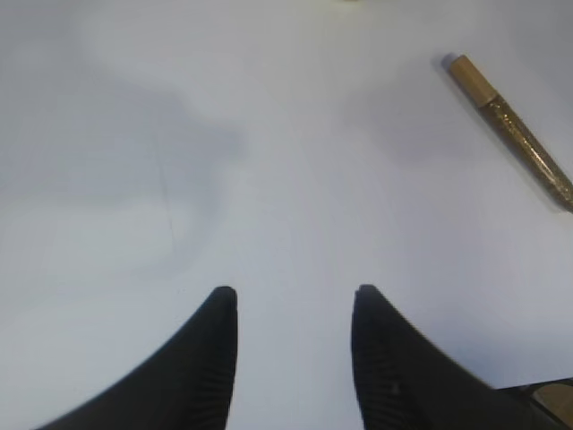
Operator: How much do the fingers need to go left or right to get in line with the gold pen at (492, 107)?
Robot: Right by 117 mm
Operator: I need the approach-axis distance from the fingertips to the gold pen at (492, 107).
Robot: About 160 mm
